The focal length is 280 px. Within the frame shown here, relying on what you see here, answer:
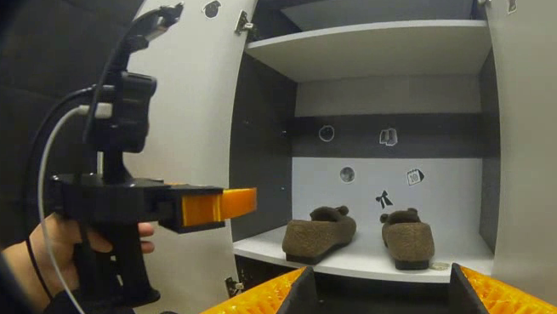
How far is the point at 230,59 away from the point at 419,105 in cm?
45.3

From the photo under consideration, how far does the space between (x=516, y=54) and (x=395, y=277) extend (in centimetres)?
38.2

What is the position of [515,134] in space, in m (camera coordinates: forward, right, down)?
(0.215, 0.260, -0.031)

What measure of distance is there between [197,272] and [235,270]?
10.3 centimetres

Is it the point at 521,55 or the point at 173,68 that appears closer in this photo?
the point at 521,55

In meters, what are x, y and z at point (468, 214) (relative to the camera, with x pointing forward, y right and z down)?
(0.498, 0.426, 0.157)

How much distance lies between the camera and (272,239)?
0.558m

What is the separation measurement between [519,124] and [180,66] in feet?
1.597

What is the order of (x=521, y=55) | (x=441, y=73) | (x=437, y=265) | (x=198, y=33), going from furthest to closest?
(x=441, y=73), (x=198, y=33), (x=437, y=265), (x=521, y=55)

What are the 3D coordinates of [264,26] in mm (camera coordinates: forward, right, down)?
(562, -57, -330)

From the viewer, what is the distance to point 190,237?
16.71 inches

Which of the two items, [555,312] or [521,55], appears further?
[521,55]

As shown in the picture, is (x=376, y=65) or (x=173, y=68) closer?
(x=173, y=68)

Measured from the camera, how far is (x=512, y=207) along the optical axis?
0.710 ft

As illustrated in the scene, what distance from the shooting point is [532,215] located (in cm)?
16.1

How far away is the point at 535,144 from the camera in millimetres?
163

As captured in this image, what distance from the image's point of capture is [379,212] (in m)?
0.618

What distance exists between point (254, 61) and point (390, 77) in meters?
0.344

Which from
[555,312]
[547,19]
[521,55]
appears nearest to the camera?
[555,312]

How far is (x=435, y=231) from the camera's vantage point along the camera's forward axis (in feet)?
1.762

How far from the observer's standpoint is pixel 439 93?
1.804 ft

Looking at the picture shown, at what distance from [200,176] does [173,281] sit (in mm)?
202

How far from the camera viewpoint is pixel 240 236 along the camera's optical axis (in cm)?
54.1
